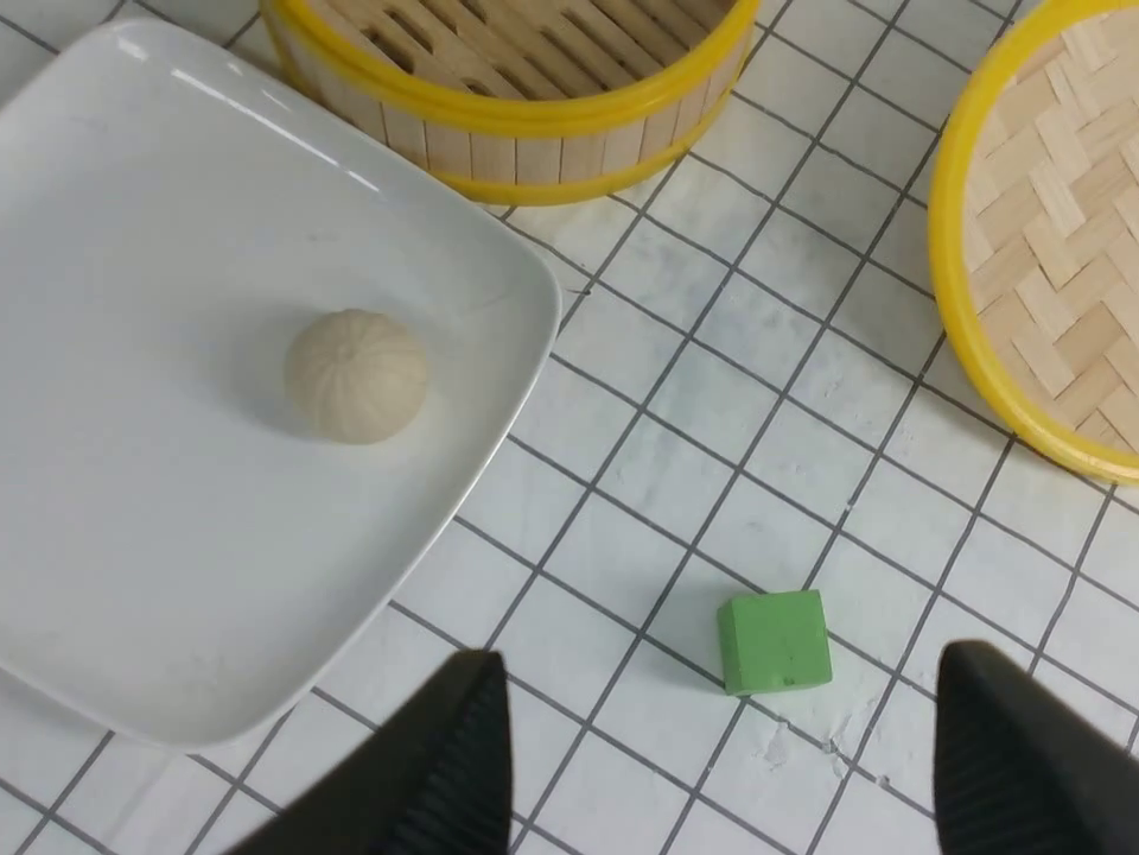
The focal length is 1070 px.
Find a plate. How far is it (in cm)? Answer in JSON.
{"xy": [156, 548], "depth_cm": 40.4}
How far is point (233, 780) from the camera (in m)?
0.39
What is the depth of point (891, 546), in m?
0.45
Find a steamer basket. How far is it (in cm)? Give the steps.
Position in the image: (545, 96)
Edges: (322, 102), (723, 102)
Size in the image = 723 - 322 = 401 px
Real size ≈ 17.2 cm
Depth = focal length × real size / size in the image = 1070 × 17.2 / 401 = 45.9 cm
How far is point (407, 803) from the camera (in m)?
0.09
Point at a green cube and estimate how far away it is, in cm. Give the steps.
Position in the image: (772, 631)
Edges: (769, 594), (779, 690)
Size in the image = √((779 - 769)² + (690 - 594)²) = 97 px
Real size ≈ 3.4 cm
Depth = focal length × real size / size in the image = 1070 × 3.4 / 97 = 37.5 cm
